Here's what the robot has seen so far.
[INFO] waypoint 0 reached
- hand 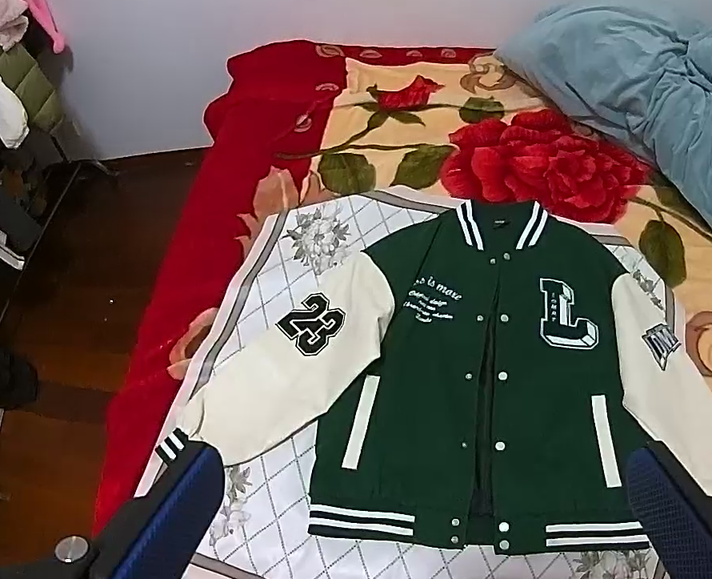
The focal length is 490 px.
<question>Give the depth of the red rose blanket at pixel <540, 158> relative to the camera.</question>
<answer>1.018 m</answer>
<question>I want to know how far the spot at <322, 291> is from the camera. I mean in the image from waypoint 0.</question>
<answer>0.884 m</answer>
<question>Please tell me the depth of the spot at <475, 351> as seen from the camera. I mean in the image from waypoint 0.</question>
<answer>0.772 m</answer>
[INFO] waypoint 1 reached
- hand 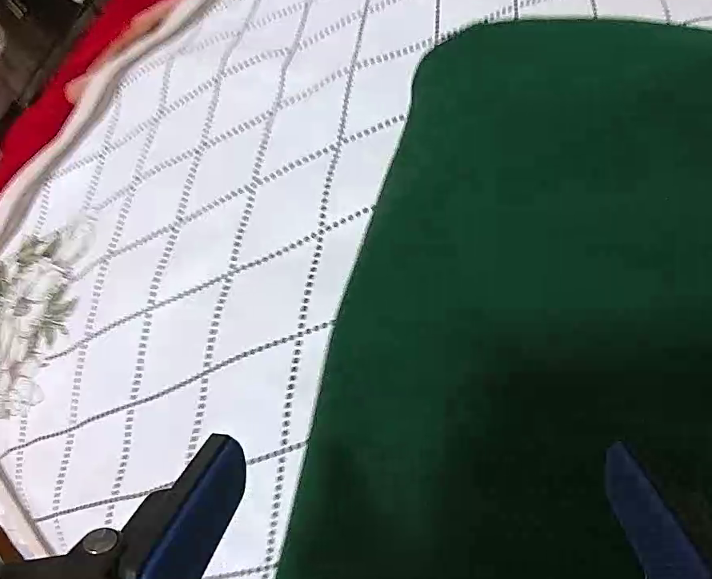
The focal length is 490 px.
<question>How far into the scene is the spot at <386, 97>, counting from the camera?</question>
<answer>0.281 m</answer>
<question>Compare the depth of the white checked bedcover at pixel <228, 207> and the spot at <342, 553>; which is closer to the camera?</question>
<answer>The spot at <342, 553></answer>
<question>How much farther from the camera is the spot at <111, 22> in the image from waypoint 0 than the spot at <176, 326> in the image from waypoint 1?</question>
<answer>1.027 m</answer>
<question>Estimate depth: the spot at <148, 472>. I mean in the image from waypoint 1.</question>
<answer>0.248 m</answer>
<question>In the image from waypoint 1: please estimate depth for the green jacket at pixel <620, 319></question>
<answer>0.153 m</answer>
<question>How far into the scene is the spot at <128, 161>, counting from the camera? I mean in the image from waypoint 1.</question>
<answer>0.334 m</answer>
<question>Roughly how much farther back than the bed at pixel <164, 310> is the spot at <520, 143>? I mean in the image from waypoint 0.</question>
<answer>0.168 m</answer>
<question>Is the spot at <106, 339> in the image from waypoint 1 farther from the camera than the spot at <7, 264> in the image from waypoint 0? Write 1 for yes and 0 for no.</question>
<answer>0</answer>
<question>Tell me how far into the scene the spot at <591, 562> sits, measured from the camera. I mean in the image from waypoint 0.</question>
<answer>0.538 m</answer>
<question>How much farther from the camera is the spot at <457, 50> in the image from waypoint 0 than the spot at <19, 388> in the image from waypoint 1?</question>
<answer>1.002 m</answer>
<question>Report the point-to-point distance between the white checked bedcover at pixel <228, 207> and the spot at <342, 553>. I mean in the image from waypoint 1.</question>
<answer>0.209 m</answer>
